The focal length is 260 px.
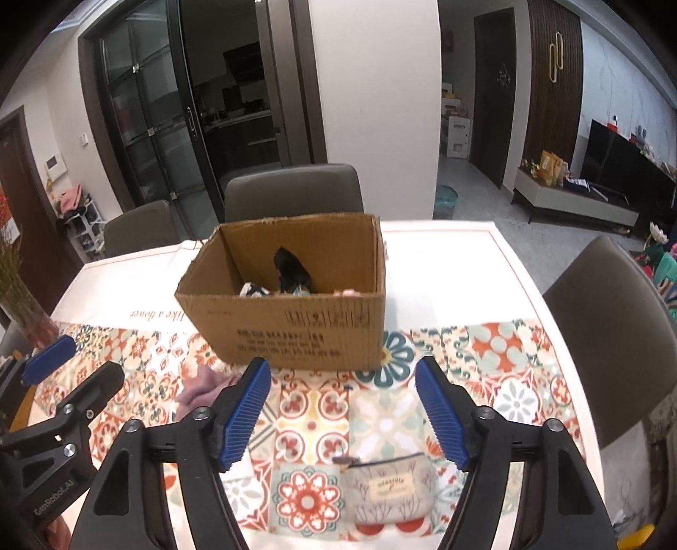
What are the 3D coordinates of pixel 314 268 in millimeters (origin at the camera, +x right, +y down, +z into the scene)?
(-43, -35, 393)

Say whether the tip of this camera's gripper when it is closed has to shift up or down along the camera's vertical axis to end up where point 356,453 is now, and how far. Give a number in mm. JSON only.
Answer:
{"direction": "down", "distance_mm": 152}

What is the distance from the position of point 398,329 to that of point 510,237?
6.065ft

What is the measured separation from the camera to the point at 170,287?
0.499m

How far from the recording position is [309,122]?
1.085 meters

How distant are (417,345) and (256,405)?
0.300 meters

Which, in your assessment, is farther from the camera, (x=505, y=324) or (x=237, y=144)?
(x=237, y=144)

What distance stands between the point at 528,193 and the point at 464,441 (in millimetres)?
2455

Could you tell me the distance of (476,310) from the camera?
38.9cm

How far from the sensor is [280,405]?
0.312m

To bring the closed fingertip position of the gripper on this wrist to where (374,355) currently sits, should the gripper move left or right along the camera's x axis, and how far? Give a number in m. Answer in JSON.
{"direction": "right", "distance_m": 0.036}

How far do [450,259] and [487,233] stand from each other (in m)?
0.155

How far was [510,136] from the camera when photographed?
1.842 m

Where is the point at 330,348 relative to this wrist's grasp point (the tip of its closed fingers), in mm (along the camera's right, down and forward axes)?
(-15, 28, 162)

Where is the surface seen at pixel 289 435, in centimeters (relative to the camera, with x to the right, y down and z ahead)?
(-6.5, 17.7, 28.2)

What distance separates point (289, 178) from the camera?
610mm

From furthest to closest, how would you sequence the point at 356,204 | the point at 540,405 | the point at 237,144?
the point at 237,144 → the point at 356,204 → the point at 540,405

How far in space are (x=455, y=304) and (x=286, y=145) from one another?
145.7 cm

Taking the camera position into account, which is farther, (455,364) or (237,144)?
(237,144)

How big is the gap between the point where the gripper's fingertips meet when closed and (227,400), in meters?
0.064

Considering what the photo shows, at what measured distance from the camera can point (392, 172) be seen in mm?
1274

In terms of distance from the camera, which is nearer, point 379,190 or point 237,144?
point 379,190

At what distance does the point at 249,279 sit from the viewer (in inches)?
16.47

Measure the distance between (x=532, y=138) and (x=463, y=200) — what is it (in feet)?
3.130

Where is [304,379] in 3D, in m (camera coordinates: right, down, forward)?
(-0.052, 0.119, 0.337)

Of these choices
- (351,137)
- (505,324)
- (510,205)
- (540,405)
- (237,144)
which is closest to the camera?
(540,405)

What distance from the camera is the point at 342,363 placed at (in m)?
0.316
